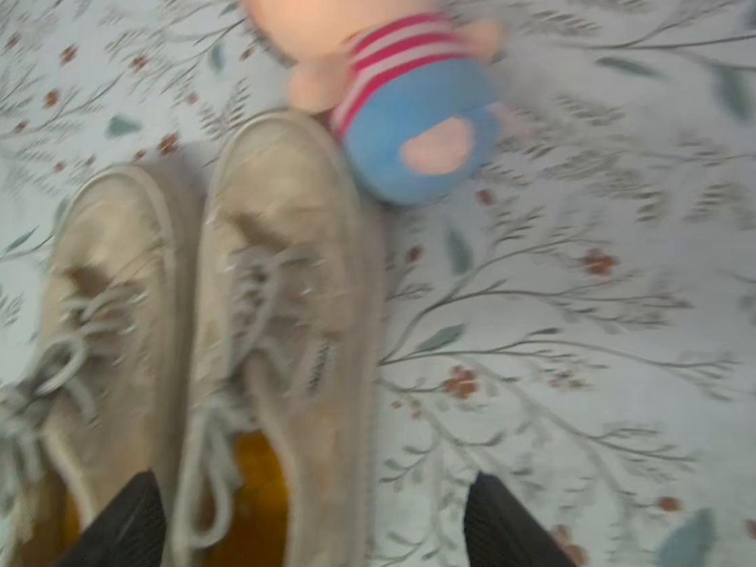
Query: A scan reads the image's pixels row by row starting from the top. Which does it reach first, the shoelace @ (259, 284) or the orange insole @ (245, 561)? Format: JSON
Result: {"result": "the shoelace"}
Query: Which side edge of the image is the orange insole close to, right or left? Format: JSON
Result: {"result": "left"}
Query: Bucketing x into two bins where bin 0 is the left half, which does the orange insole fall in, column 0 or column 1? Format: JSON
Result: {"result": "column 0"}
